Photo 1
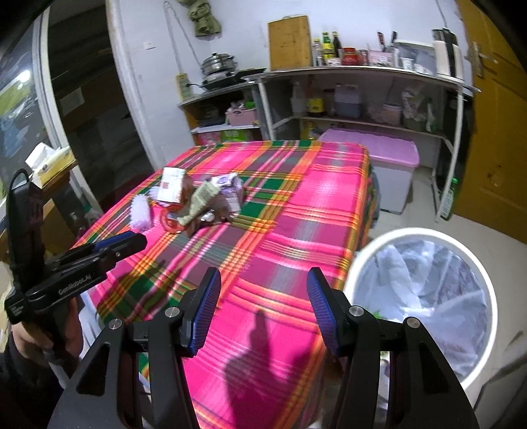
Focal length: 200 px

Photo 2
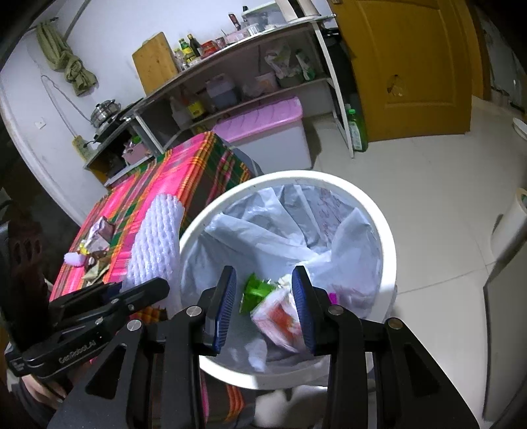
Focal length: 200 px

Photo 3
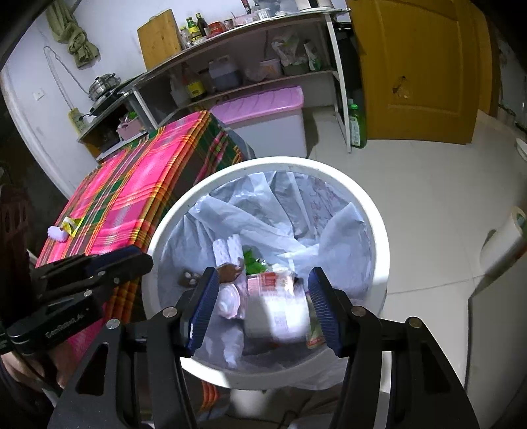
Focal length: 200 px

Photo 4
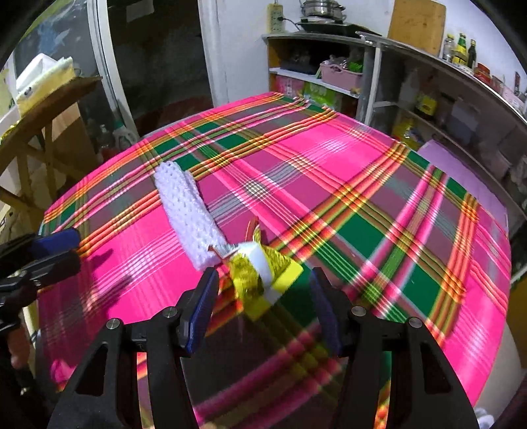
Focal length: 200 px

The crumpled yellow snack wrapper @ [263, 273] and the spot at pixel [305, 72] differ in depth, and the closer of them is the crumpled yellow snack wrapper @ [263, 273].
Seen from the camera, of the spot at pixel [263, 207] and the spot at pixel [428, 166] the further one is the spot at pixel [428, 166].
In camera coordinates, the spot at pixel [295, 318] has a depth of 12.4 cm.
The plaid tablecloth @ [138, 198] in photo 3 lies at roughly 24.4 cm from the camera.
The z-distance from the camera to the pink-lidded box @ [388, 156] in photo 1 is 74.4 cm.
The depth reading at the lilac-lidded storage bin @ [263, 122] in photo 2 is 85.7 cm.
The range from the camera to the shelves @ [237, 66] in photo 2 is 98.8 cm.
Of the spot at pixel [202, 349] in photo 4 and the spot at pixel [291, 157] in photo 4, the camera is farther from the spot at pixel [291, 157] in photo 4.
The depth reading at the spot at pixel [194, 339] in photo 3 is 6.8 cm.
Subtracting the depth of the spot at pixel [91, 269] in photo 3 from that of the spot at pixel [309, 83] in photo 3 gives 92.6 cm.
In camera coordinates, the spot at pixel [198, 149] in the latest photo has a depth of 25.9 cm.
